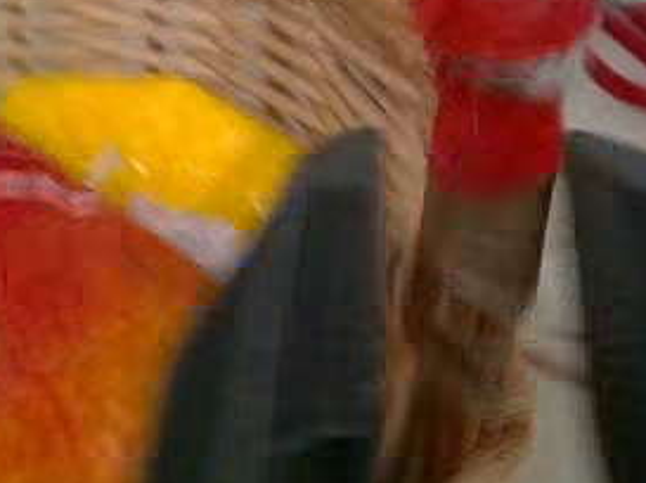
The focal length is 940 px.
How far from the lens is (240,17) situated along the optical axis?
214 millimetres

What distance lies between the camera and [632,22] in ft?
1.307

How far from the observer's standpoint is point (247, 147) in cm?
19.6

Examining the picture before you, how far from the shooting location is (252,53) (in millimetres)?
215

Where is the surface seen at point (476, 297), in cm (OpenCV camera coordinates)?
(1.6, 0.6, 10.0)

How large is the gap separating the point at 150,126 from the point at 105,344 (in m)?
0.078

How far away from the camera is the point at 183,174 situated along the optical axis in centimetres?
19.6

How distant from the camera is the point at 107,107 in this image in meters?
0.206

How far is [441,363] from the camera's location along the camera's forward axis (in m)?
0.110

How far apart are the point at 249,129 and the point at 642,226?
13.1 cm

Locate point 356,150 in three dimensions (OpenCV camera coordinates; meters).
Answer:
(0.003, -0.009, 0.087)

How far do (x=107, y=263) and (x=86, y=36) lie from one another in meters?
0.096

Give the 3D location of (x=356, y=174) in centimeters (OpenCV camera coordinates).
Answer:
(0.3, -0.6, 8.2)

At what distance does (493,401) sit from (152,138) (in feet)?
0.373

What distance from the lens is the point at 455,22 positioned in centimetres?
7.7

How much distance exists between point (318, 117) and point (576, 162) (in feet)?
0.416

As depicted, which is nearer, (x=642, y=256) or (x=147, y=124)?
(x=642, y=256)

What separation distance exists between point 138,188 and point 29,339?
6.3 centimetres

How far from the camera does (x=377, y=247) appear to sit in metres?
0.075
